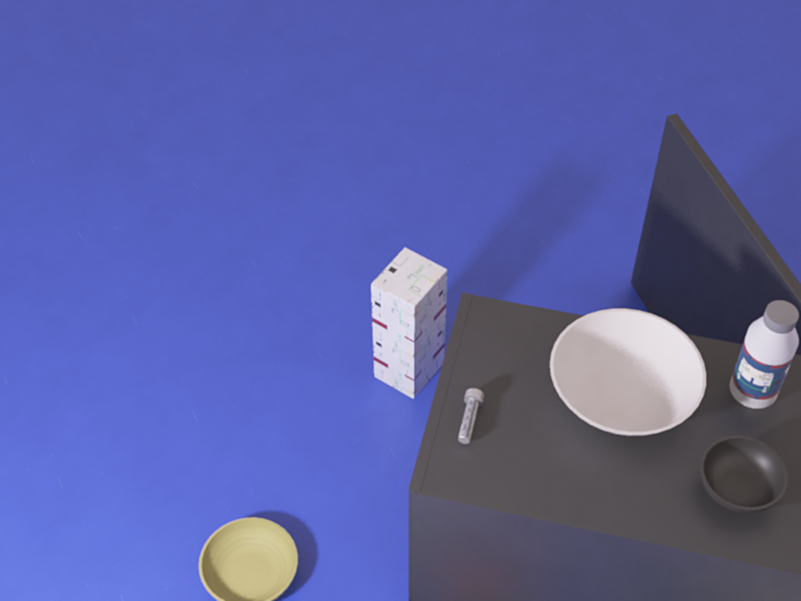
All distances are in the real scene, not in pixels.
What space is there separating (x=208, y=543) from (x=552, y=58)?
1.033 m

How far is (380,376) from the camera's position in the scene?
65.32 inches

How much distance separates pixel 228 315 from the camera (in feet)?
5.695

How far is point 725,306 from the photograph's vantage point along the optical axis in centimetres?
150.5

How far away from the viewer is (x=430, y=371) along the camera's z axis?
1652 mm

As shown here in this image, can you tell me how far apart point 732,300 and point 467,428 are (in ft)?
1.444

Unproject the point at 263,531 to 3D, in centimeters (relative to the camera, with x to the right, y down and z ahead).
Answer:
(-16.6, 27.9, 150.6)

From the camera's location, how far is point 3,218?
1854mm

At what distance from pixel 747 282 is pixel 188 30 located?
1.117m

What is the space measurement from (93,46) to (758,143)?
3.619 ft

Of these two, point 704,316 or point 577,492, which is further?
point 704,316

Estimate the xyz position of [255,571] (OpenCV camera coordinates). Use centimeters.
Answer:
(-17.3, 32.3, 148.7)

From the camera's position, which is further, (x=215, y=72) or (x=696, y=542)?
(x=215, y=72)

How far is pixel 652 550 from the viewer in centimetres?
116.5

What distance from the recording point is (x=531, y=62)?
206.9 cm

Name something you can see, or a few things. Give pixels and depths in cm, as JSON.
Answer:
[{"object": "bowl", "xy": [248, 561], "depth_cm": 149.5}, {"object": "box", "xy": [409, 321], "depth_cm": 152.3}]

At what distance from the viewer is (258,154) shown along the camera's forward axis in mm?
1935

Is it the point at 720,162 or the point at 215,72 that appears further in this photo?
the point at 215,72
